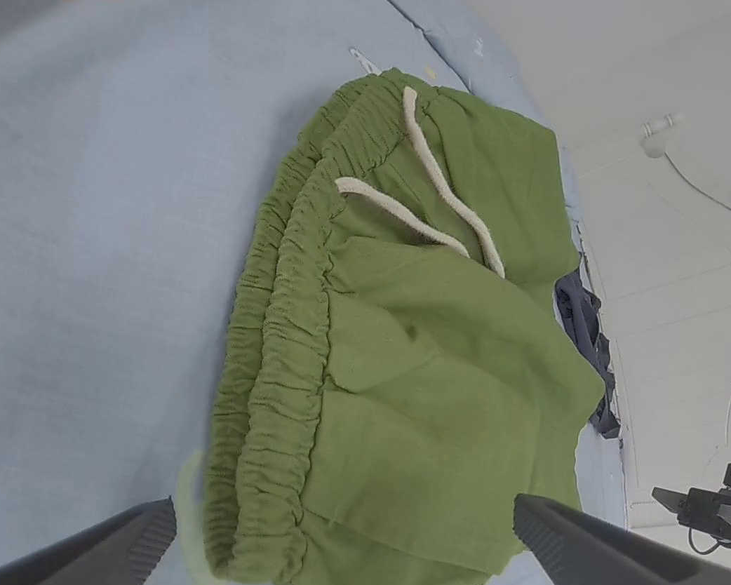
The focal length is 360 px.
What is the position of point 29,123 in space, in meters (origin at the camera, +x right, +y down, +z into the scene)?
(-0.108, -0.058, 0.085)

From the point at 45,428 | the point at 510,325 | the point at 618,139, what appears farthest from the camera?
the point at 618,139

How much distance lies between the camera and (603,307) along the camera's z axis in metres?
1.14

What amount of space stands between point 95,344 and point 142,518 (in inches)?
2.00

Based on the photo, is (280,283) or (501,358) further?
(501,358)

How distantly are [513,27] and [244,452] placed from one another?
191.7 cm

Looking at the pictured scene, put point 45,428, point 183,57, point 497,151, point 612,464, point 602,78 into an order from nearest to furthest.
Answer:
point 45,428 < point 183,57 < point 497,151 < point 612,464 < point 602,78

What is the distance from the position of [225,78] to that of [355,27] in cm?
22.9

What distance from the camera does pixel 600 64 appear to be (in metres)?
1.48

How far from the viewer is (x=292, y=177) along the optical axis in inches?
5.99

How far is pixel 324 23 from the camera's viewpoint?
27.0cm

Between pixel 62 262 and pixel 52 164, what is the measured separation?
0.114 feet

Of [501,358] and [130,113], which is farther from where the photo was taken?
[501,358]

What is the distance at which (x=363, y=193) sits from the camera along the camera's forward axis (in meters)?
0.17

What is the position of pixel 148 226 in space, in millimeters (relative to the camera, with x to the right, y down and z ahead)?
(-73, -23, 111)

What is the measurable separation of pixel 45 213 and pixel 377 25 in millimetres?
418

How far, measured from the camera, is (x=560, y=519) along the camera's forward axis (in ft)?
0.23

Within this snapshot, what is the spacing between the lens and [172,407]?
100 mm

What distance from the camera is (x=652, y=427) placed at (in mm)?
900

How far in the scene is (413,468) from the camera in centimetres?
13.7

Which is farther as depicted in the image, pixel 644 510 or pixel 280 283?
pixel 644 510

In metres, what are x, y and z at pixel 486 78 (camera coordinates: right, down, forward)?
(0.230, -0.405, 0.620)
